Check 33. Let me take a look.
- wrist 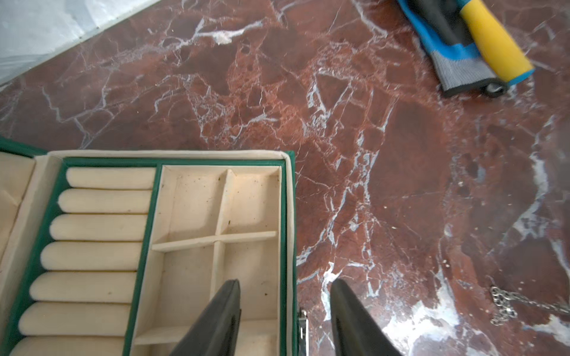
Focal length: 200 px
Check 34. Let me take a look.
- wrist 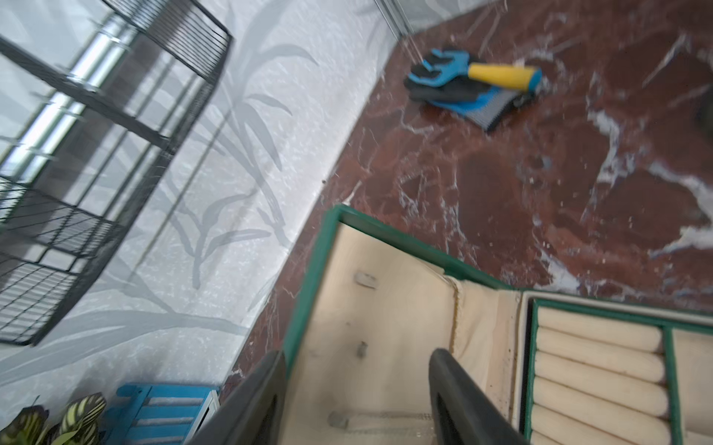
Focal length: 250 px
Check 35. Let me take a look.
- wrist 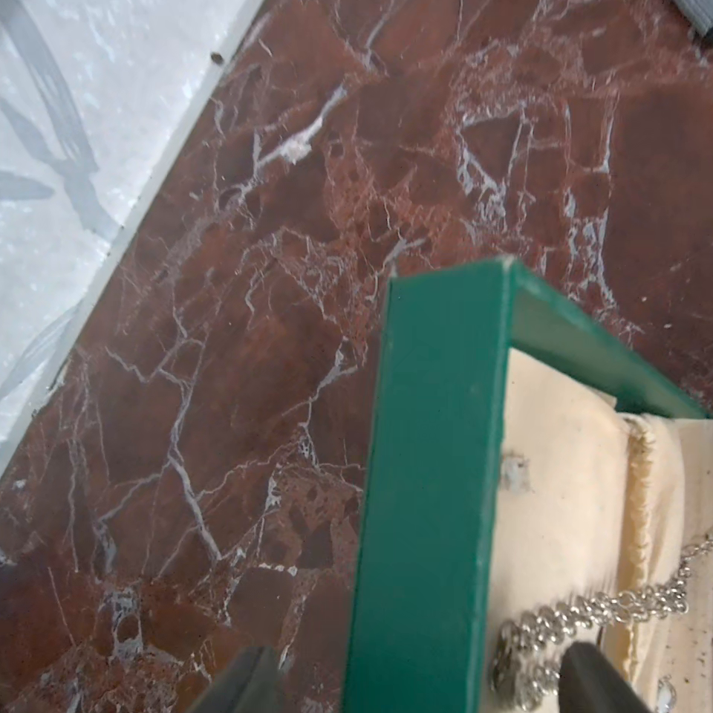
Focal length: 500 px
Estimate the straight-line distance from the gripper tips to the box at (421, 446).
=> That's about 4.1 cm.
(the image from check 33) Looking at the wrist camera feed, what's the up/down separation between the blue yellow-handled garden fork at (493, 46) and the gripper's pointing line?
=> Looks like 10.9 cm up.
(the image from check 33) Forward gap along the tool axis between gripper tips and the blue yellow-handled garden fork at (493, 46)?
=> 19.7 cm ahead.
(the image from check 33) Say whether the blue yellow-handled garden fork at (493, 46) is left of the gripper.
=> no
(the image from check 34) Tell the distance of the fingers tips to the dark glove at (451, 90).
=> It's 43.1 cm.
